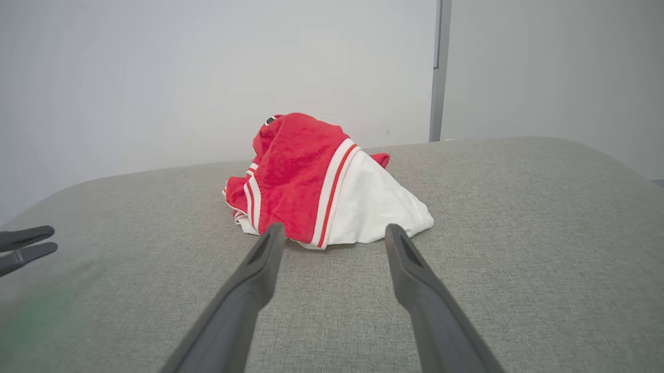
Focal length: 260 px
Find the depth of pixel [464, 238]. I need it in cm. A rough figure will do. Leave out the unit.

24

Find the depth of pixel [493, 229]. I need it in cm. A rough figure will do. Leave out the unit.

24

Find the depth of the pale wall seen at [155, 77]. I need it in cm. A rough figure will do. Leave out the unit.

60

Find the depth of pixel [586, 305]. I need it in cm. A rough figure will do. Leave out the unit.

17

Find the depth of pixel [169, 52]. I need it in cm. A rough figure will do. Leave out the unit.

57

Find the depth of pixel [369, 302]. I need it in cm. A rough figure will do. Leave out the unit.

20

